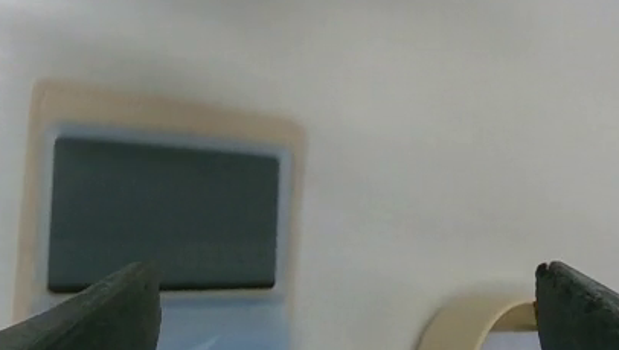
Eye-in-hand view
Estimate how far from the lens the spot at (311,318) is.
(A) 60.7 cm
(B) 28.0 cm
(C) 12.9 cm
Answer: (B)
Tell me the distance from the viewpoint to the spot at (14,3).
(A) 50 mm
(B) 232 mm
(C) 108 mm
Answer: (B)
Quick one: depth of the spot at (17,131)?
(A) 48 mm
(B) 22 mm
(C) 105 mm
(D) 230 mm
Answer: (D)
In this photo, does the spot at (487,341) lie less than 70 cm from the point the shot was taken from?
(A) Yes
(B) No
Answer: (A)
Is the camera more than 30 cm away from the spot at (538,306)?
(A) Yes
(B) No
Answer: (B)
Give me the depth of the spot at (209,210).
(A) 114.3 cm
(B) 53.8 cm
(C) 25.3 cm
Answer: (C)
